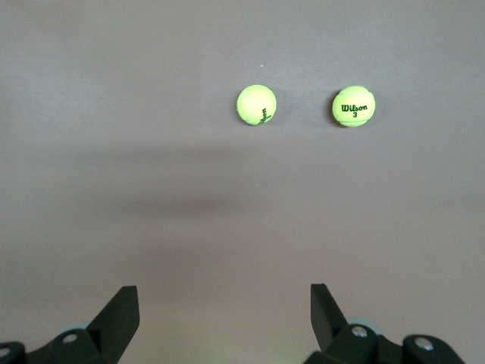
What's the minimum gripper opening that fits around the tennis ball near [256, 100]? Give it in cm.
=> 6.6 centimetres.
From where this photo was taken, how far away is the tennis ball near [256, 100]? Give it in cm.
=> 48.3 centimetres.
